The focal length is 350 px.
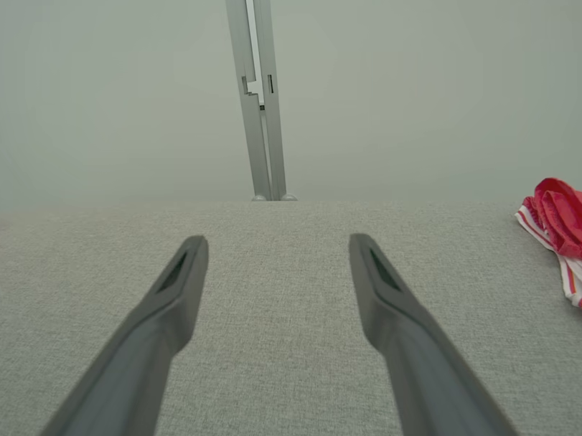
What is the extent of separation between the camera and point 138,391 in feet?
0.204

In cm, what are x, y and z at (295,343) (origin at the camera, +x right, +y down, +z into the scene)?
(0.3, 9.2, 26.1)

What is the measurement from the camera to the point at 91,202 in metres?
0.919

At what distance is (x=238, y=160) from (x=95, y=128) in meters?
0.364

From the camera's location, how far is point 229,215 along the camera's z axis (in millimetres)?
458

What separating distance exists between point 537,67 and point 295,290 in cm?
62.5

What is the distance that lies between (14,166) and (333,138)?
0.862 meters

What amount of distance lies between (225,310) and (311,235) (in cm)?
13.9

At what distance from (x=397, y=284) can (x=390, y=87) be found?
2.202ft

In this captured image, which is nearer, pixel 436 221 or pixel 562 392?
pixel 562 392

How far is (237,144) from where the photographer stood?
0.787 meters

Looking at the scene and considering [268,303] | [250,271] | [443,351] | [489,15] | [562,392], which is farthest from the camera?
[489,15]

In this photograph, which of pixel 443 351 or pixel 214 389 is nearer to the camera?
pixel 443 351

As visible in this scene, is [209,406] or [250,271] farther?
[250,271]

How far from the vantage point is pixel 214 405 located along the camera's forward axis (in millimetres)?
224

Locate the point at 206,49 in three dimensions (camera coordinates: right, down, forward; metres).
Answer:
(-0.170, -0.341, 0.700)

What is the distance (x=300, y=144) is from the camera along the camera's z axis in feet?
2.509

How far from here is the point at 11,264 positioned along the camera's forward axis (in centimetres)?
38.9

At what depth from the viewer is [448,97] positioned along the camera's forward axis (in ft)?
2.219

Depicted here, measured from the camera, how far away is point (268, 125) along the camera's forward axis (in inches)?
29.71

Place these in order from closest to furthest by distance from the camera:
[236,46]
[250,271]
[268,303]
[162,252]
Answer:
[268,303] < [250,271] < [162,252] < [236,46]

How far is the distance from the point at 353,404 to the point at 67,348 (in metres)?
0.224

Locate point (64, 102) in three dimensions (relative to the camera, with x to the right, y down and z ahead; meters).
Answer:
(-0.540, -0.275, 0.799)
